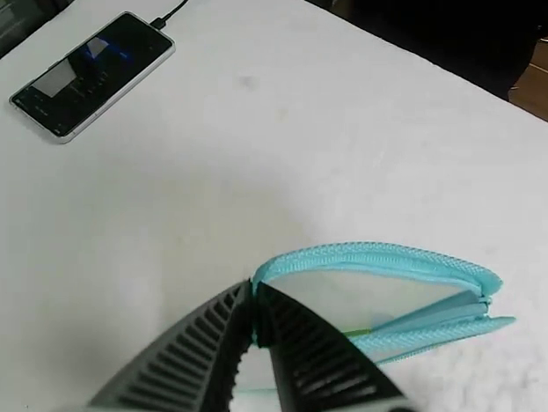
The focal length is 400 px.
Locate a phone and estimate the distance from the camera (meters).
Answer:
(90, 70), 0.399 meters

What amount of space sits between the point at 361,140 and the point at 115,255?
0.808 ft

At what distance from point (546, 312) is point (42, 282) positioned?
1.374 feet

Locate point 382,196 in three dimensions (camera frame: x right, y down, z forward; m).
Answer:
(0.099, -0.008, 0.362)

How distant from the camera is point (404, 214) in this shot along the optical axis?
35.7 centimetres

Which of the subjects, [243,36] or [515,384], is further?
[243,36]

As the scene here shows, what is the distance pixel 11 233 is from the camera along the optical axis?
34.6 centimetres

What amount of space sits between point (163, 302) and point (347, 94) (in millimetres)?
262

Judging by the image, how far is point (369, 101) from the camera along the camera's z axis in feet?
1.296

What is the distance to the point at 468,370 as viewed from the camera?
1.024ft

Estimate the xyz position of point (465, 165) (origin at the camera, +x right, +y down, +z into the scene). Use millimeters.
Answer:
(179, -37, 373)

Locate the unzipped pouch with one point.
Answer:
(380,261)

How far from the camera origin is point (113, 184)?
14.29 inches

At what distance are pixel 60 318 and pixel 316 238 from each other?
0.724ft

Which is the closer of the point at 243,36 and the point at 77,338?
the point at 77,338

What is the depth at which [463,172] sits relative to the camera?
370mm

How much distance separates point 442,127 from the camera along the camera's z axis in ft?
1.267

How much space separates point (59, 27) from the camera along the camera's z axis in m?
0.421
